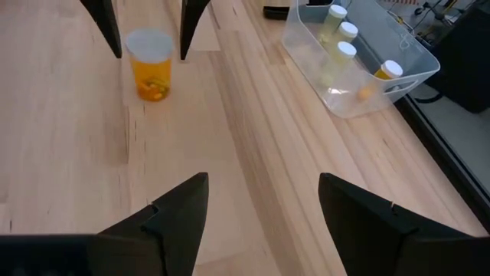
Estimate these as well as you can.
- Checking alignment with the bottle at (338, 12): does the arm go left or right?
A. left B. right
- B
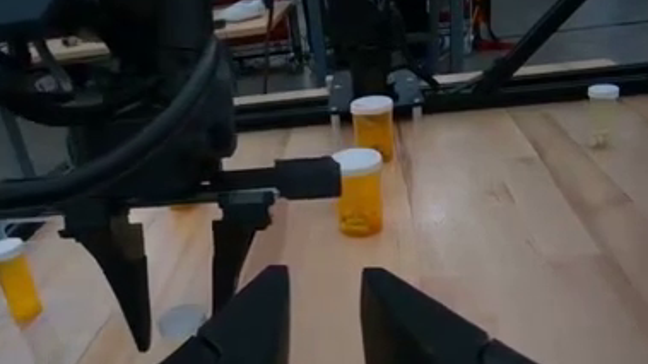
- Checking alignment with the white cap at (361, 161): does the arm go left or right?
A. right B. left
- A
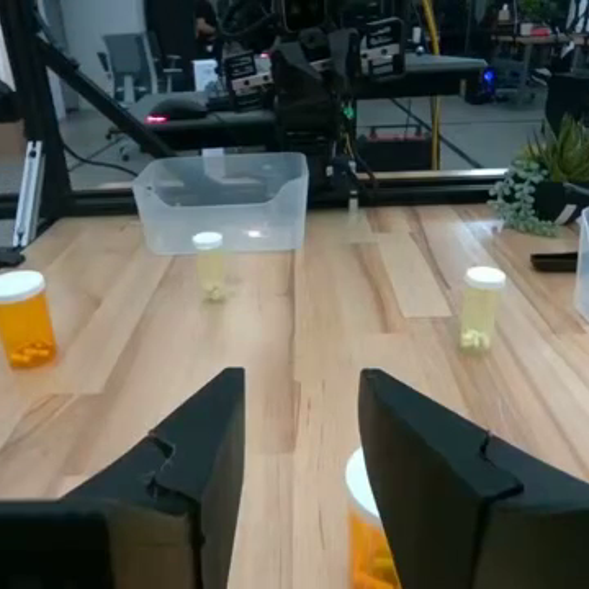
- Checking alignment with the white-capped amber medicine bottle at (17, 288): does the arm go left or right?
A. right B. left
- B
